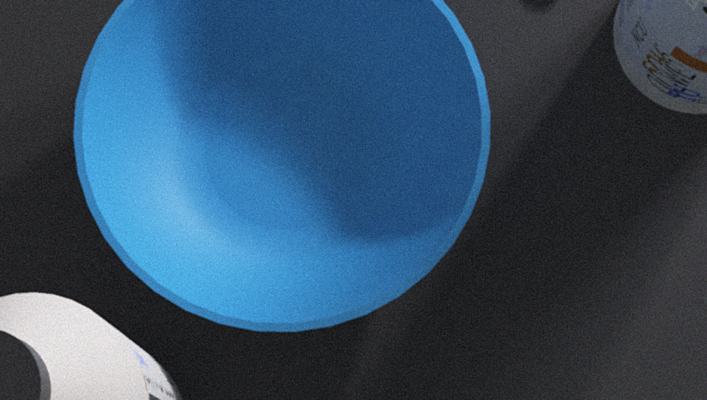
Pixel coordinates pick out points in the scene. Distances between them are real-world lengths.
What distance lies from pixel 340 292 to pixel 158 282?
65mm

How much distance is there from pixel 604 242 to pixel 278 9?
0.150 meters

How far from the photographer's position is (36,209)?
567 millimetres

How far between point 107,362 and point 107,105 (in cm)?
15.0

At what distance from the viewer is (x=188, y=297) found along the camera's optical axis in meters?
0.522

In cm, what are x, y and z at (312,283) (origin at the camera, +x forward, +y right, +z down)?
(54.6, -1.5, 3.0)

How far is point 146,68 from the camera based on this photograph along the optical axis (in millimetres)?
558

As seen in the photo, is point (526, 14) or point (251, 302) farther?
point (526, 14)

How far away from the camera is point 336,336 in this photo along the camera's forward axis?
0.558 m

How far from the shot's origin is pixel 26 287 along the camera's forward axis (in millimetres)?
561

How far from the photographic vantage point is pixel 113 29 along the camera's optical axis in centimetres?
54.0

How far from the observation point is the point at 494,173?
57.0 cm

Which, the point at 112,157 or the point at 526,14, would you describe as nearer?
the point at 112,157

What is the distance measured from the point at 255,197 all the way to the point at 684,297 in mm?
164

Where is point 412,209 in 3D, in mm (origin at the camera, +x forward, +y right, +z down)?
(552, 21, 4)

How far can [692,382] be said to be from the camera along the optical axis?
0.555 metres
